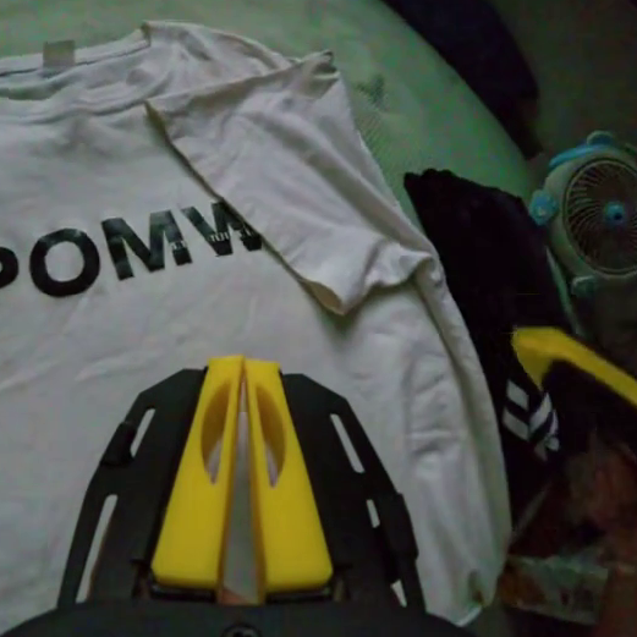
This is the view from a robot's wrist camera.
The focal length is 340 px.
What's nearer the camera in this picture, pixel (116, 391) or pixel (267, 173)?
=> Pixel (116, 391).
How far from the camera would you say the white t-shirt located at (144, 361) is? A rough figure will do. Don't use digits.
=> Nine inches.
